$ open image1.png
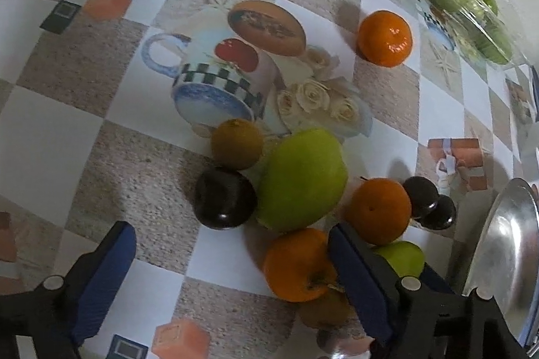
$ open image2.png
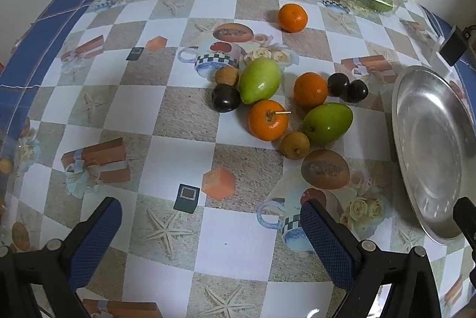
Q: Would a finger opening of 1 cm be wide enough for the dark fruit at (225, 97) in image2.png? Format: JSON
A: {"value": false}
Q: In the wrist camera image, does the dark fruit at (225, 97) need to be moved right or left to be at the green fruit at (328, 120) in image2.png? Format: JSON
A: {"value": "right"}
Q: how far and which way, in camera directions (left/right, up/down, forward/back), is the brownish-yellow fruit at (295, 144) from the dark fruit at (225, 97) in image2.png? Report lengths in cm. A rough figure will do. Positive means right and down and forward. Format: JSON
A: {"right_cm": 6, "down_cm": 4, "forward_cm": -3}
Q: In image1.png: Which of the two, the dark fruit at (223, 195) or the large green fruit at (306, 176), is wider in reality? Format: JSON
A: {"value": "large green fruit"}
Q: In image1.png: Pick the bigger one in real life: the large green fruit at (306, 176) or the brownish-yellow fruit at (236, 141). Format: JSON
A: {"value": "large green fruit"}
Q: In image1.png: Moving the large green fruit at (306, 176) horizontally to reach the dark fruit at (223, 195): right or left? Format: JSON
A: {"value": "left"}
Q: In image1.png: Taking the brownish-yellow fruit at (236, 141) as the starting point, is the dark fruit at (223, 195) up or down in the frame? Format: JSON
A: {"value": "down"}
